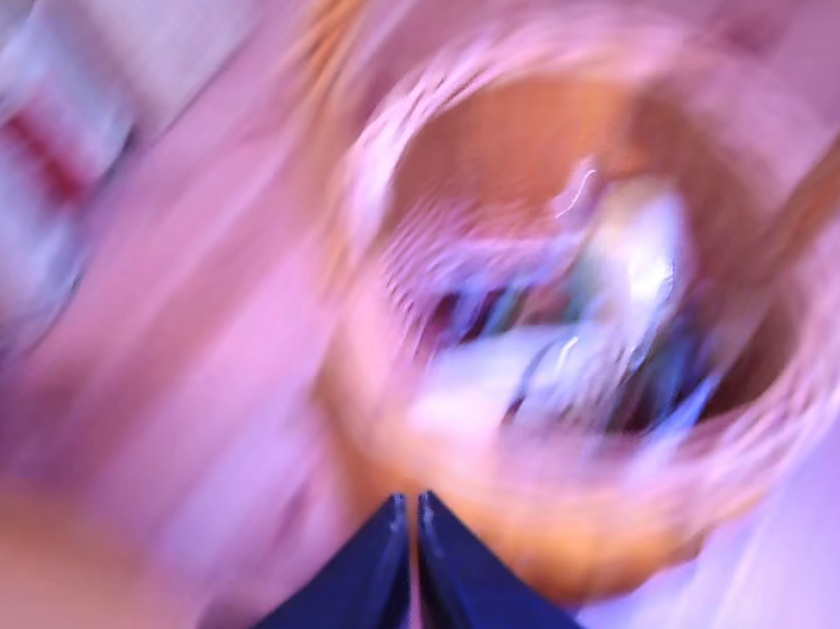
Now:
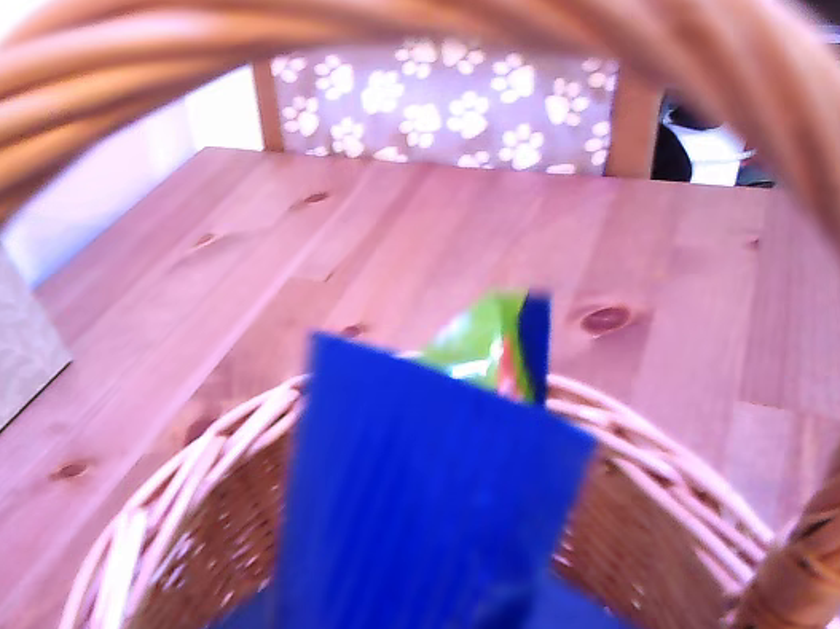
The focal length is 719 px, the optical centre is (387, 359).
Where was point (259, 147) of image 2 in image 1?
out of view
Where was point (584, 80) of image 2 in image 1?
out of view
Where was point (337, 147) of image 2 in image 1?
out of view
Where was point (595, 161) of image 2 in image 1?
out of view
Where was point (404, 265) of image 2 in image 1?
out of view
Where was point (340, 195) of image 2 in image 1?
out of view
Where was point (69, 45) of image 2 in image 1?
out of view
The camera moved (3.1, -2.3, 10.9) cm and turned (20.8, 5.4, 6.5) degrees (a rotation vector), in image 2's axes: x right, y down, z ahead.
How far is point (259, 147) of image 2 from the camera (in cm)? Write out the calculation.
Match in image 1: out of view, so can't triangulate
Depth by eye ≈ 65.7 cm
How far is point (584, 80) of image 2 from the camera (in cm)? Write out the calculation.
Match in image 1: out of view, so can't triangulate
Depth by eye ≈ 50.3 cm
